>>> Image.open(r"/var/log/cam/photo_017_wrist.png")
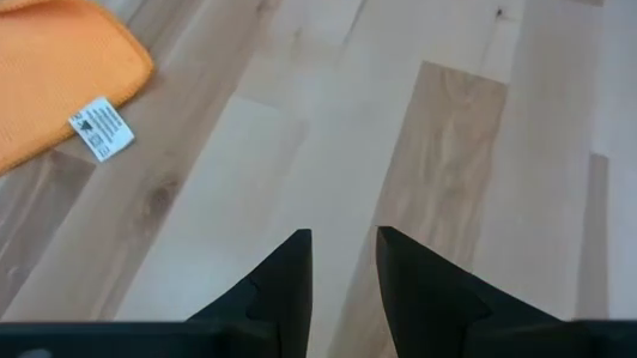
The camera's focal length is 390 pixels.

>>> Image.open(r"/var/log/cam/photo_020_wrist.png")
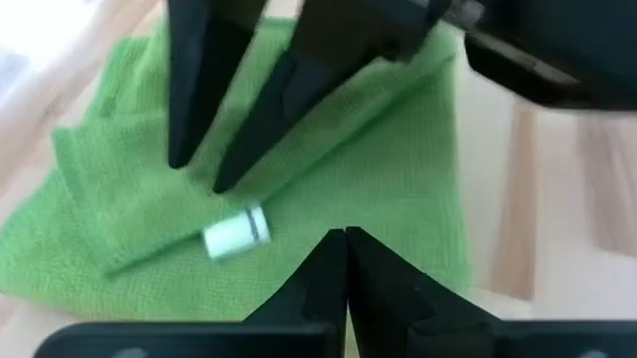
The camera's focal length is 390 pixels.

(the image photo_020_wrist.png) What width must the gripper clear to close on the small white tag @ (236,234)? 1.3 cm.
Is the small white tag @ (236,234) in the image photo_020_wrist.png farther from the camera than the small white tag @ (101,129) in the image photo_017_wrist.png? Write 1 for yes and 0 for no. 0
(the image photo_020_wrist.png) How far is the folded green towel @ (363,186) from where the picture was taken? 15.1 cm.
